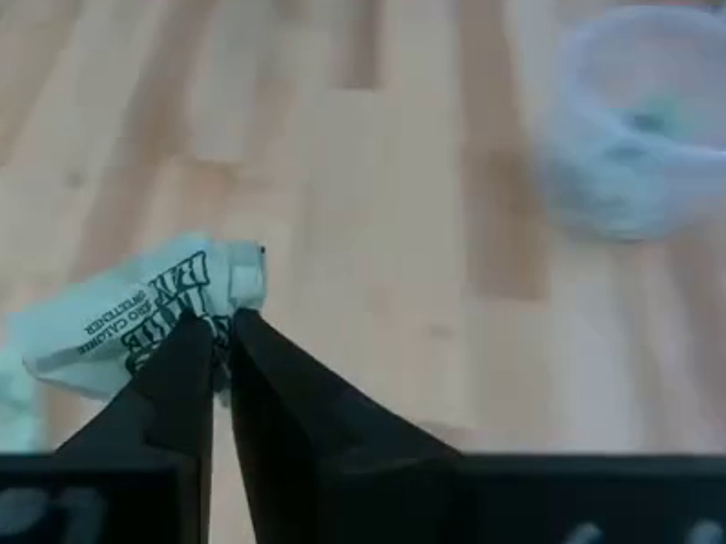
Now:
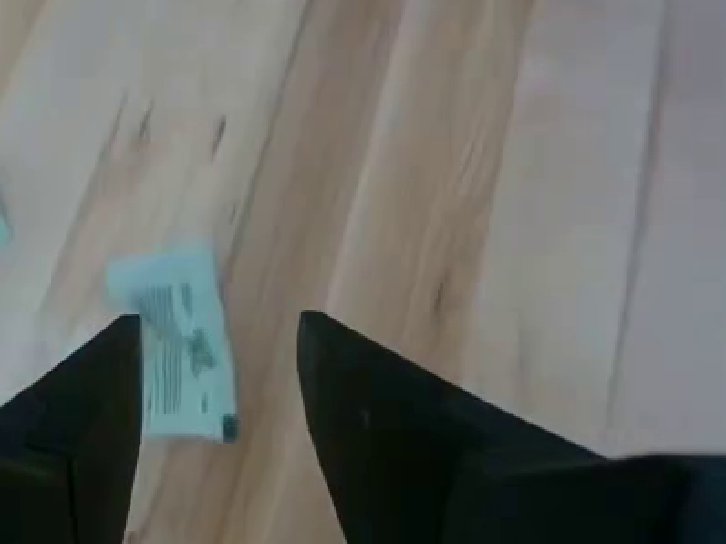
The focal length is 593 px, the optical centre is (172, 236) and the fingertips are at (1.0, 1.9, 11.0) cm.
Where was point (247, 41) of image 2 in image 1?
[64, 229]
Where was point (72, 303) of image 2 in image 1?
out of view
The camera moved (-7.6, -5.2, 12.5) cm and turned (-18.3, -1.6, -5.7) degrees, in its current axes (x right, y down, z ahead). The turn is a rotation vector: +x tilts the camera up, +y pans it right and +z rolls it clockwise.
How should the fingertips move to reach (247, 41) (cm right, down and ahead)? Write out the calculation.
Same point in image 1: (64, 229)
Lens distortion: small
With the camera's turn undone = (64, 229) rotated by (18.3, 1.6, 5.7) degrees = (86, 22)
Shift in x = 86 − 247 = -161 px
Pixels from centre = 86 − 172 = -86 px
Depth = (focal length × move right − pixels from centre × move ahead) / shift = (593 × (-7.6) − (-86) × 12.5) / (-161) = (-4506.8 − (-1075)) / (-161) = -3431.8 / (-161) = 21.3 cm
Right of the camera = (x − centre x) × depth / focal length = (247 − 172) × 21.3 / 593 = 2.7 cm
Down from the camera = (y − centre y) × depth / focal length = (41 − 236) × 21.3 / 593 = -7.0 cm
From the fingertips = (right, down, depth) − fingertips = (2.7, -7.0, 21.3) − (1.0, 1.9, 11.0) = (1.7, -8.9, 10.3) cm
Between the fingers? no
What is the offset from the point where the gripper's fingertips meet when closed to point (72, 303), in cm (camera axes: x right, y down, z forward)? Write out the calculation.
Same point in image 1: out of view, so can't triangulate
Depth by eye ≈ 18.6 cm
Right of the camera = (x − centre x) × depth / focal length = (72 − 172) × 18.6 / 593 = -3.1 cm
Down from the camera = (y − centre y) × depth / focal length = (303 − 236) × 18.6 / 593 = 2.1 cm
From the fingertips = (right, down, depth) − fingertips = (-3.1, 2.1, 18.6) − (1.0, 1.9, 11.0) = (-4.1, 0.2, 7.6) cm
Between the fingers? no
